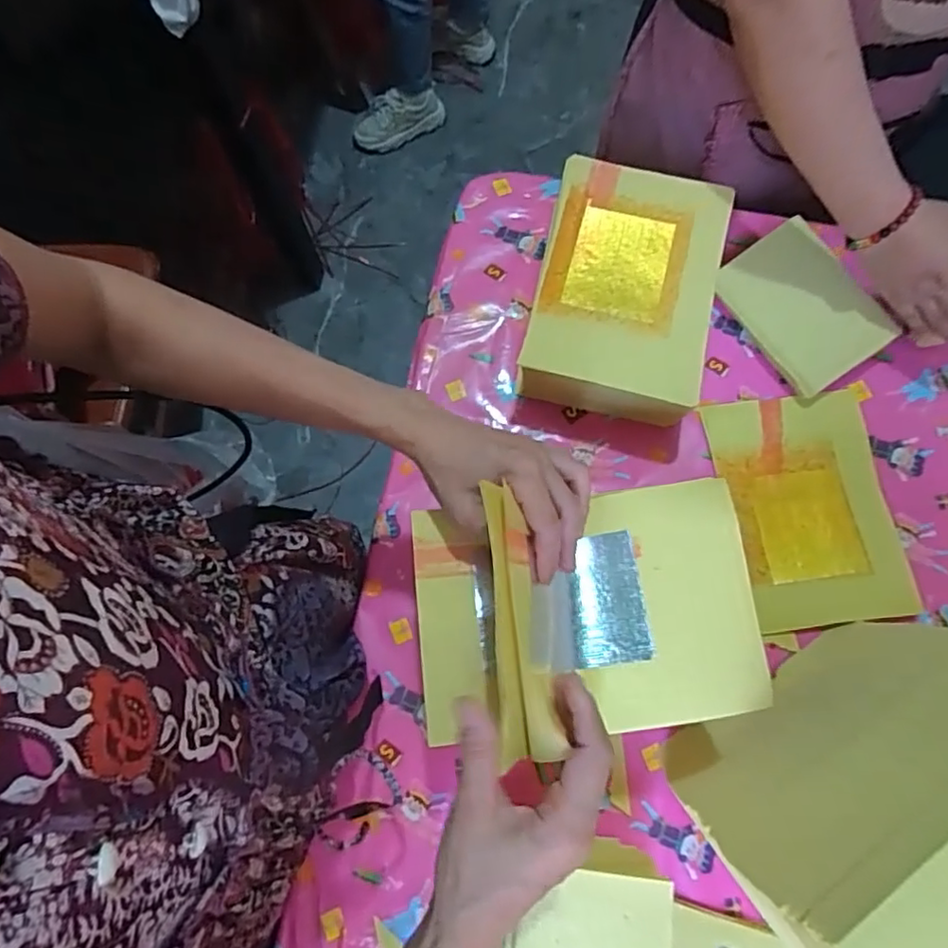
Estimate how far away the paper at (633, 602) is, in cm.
40.7
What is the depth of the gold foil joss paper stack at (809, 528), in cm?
62.0
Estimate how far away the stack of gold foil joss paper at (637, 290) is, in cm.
62.7
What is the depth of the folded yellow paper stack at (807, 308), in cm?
64.5
